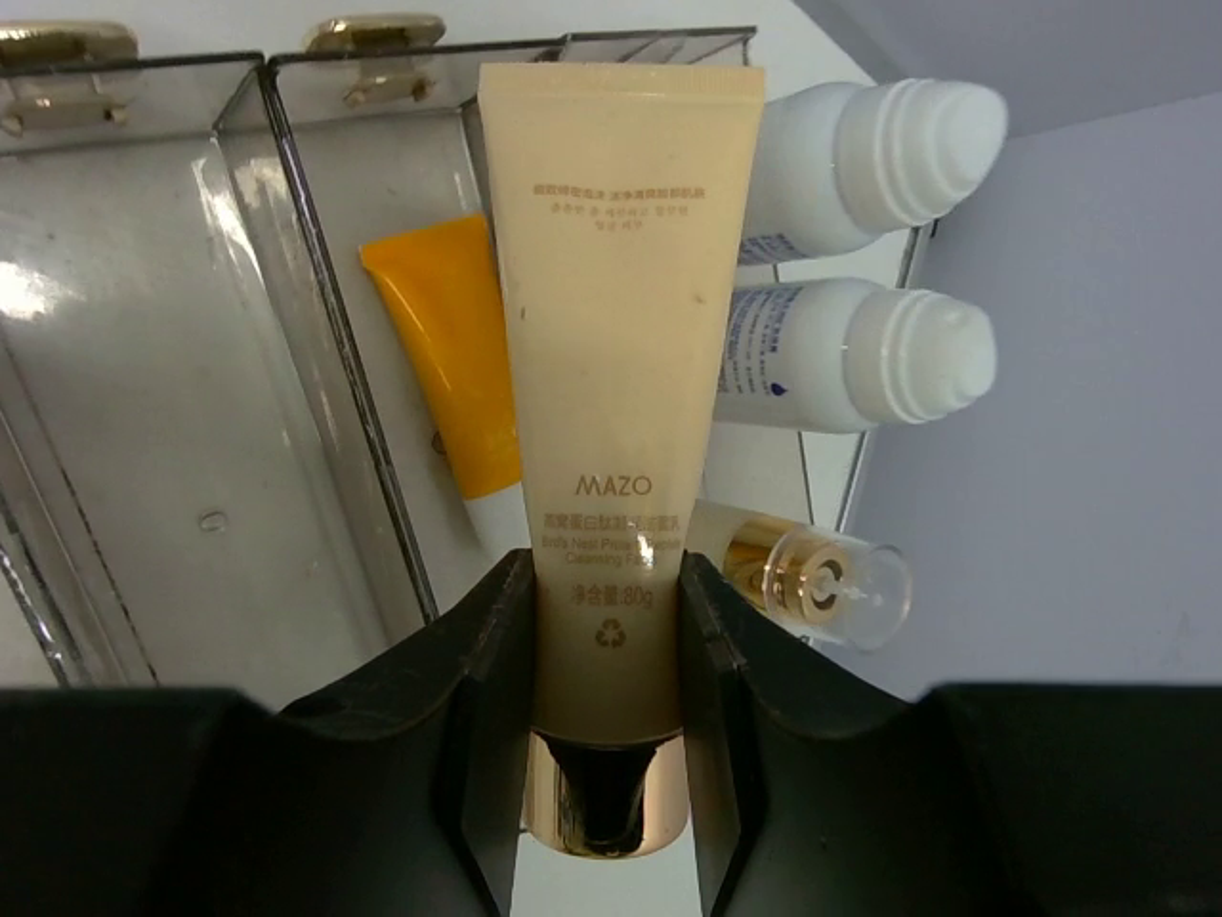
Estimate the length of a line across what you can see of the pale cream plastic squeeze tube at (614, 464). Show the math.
True size ≈ 10.8 cm
Endpoints: (609, 747), (622, 65)
Size in pixels = sqrt((622 - 609)^2 + (747 - 65)^2) = 682 px
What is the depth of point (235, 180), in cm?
21.7
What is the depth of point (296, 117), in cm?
21.6
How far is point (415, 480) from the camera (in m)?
0.262
